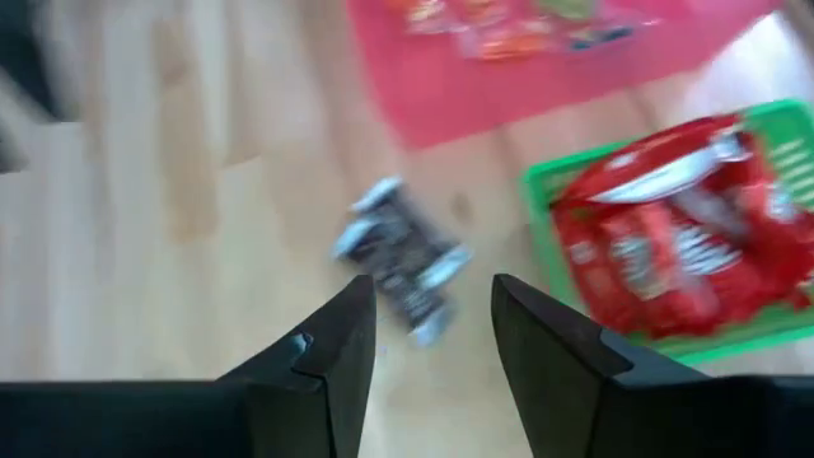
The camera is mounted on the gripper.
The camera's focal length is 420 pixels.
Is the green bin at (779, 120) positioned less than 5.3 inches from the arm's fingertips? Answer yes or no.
No.
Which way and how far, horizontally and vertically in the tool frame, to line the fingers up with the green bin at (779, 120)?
Right: 7.3 inches, up: 1.3 inches.
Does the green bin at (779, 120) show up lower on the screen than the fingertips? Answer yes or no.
No.
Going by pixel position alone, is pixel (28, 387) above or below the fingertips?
Below.
